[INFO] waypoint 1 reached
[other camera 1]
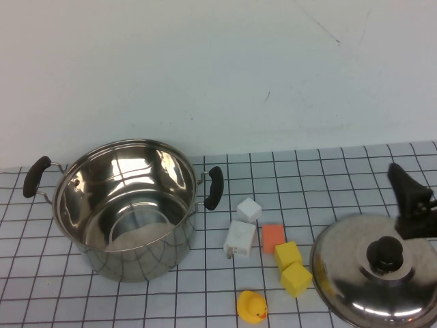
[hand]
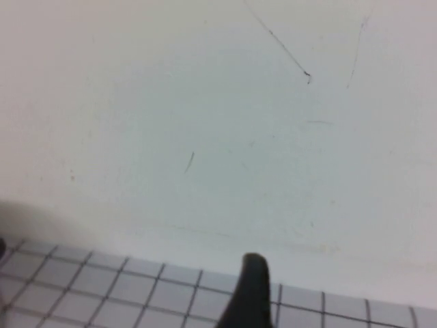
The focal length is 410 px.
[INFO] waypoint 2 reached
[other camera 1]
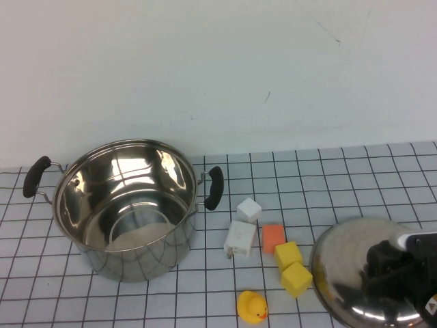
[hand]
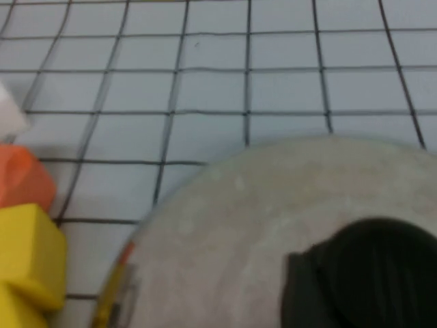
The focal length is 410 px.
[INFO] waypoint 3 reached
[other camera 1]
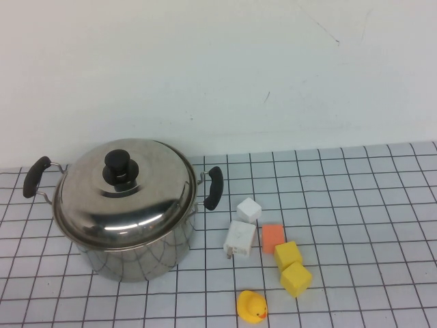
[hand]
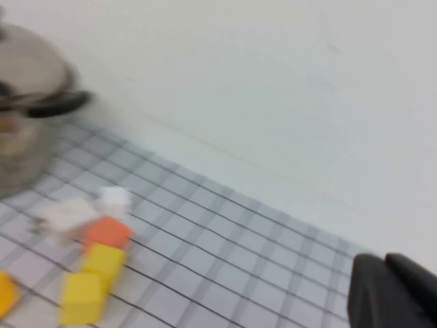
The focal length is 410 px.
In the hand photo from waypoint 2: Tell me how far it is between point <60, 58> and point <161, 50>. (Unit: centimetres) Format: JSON {"estimate_cm": 7.1}
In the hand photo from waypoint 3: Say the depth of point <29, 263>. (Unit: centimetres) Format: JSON {"estimate_cm": 42.5}
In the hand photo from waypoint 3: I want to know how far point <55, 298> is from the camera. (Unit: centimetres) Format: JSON {"estimate_cm": 39.3}
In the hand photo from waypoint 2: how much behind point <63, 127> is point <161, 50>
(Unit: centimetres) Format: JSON {"estimate_cm": 4.8}
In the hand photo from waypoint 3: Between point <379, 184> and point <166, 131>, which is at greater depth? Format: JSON {"estimate": "point <166, 131>"}
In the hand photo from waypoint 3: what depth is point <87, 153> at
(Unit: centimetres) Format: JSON {"estimate_cm": 58.8}
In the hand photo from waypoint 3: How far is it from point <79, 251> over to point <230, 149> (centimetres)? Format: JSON {"estimate_cm": 25.8}
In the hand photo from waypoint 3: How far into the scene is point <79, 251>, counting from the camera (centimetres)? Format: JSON {"estimate_cm": 44.5}
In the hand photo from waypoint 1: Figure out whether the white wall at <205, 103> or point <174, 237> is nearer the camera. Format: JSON {"estimate": "white wall at <205, 103>"}
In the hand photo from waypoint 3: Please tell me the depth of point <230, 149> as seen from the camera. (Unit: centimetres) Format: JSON {"estimate_cm": 60.1}
